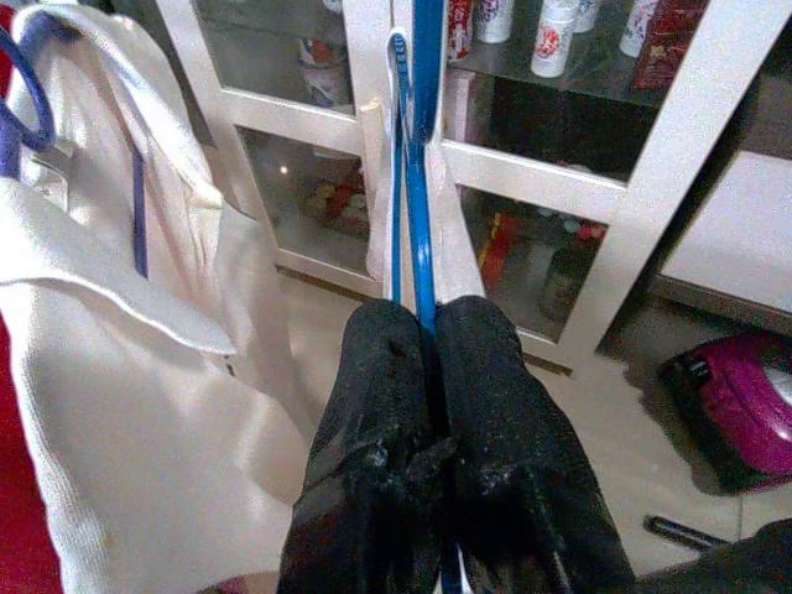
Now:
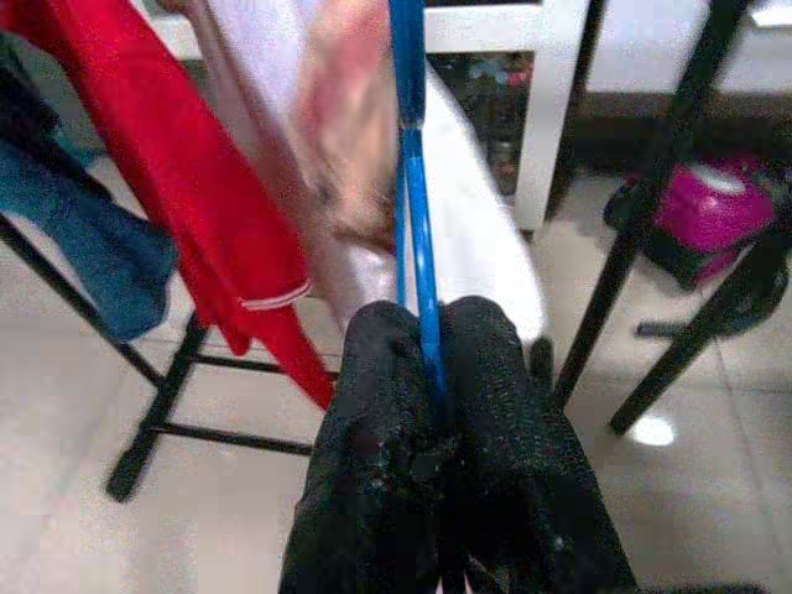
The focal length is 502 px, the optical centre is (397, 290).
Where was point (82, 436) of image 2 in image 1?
hidden
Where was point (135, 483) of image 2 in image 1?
hidden
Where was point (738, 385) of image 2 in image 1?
out of view
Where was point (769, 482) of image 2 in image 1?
out of view
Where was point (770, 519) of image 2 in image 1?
out of view
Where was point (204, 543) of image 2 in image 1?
out of view
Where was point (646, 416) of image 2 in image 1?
out of view
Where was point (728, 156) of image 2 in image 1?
out of view
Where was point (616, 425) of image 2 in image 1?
out of view
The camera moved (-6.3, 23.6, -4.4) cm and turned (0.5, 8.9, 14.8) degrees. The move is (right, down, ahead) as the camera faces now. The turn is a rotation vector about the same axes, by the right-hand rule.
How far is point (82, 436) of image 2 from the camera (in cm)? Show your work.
Same point in image 1: hidden, so can't triangulate
Estimated depth ~ 80.0 cm
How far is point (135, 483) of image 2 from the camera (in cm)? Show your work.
Same point in image 1: hidden, so can't triangulate
Estimated depth ~ 75.8 cm
